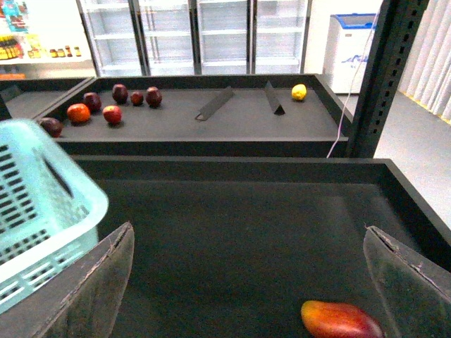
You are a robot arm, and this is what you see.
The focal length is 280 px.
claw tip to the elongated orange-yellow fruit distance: 42 cm.
